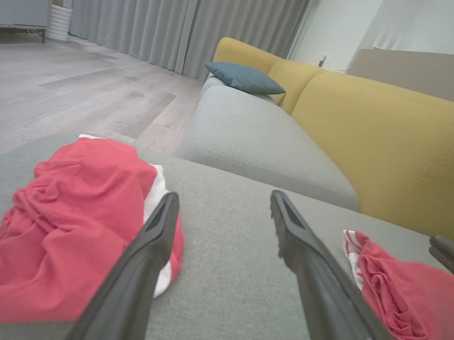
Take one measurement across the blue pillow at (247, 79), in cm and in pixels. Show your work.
Actual size: about 64.5 cm
Opposite edges: (205, 65), (285, 92)
Size in the image = sqrt((285 - 205)^2 + (92 - 65)^2) = 84 px
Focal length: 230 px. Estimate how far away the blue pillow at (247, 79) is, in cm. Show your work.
Depth = focal length * actual size / size in the image = 230 * 64.5 / 84 = 176.6 cm
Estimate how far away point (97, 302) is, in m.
0.058
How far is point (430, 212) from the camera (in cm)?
63.2
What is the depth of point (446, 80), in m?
0.926
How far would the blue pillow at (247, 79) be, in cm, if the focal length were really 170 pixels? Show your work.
Depth = focal length * actual size / size in the image = 170 * 64.5 / 84 = 130.5 cm
